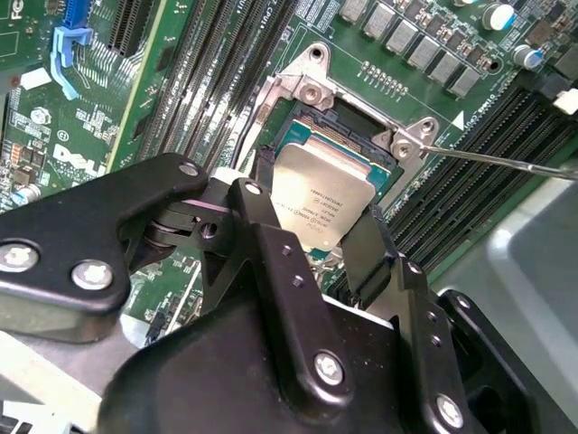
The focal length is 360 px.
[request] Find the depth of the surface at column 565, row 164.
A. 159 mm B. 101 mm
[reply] A.
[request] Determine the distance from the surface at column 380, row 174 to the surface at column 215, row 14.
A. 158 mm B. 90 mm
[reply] B.
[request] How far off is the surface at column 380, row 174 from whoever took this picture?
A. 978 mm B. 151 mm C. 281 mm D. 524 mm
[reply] B.
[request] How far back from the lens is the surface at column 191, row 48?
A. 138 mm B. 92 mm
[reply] A.
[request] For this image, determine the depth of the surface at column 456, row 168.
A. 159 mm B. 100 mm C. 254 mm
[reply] A.
